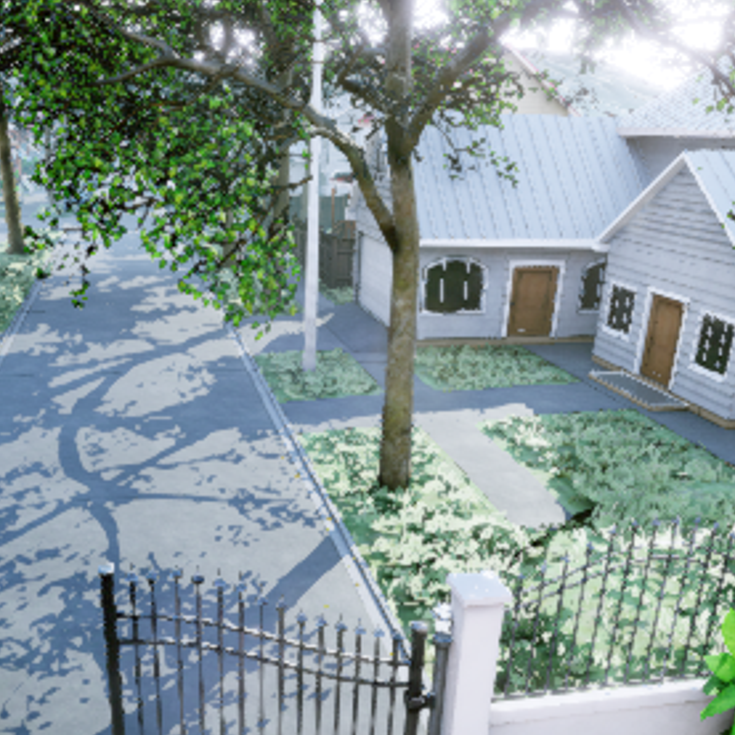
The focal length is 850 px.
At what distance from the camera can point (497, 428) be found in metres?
18.9

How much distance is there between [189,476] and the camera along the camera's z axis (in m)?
15.7

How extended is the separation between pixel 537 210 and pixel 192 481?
14691 millimetres

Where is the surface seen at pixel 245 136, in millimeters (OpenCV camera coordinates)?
(-1613, -2916, 11546)

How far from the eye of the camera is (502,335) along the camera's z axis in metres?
26.3

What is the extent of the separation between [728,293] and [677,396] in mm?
2825

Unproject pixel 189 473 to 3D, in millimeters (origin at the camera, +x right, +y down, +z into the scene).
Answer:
(-3391, 2064, 15855)

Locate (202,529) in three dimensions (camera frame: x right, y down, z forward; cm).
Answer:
(-271, 269, 1356)

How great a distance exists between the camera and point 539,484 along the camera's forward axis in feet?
52.3

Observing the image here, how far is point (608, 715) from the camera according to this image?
7.81 metres

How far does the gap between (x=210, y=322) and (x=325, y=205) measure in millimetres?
28951

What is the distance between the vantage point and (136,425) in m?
18.3

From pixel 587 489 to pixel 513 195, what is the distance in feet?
42.1

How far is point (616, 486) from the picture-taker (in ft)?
50.8

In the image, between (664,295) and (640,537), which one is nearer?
(640,537)

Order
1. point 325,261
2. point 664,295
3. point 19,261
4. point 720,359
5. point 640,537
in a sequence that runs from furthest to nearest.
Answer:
1. point 19,261
2. point 325,261
3. point 664,295
4. point 720,359
5. point 640,537

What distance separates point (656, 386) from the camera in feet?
71.4

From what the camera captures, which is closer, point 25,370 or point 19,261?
point 25,370

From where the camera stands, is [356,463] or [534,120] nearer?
[356,463]

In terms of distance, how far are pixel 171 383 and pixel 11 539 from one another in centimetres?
916

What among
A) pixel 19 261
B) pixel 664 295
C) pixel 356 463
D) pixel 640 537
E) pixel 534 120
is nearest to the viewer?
pixel 640 537

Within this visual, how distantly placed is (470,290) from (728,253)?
793 cm

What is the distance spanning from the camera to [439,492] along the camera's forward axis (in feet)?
50.5
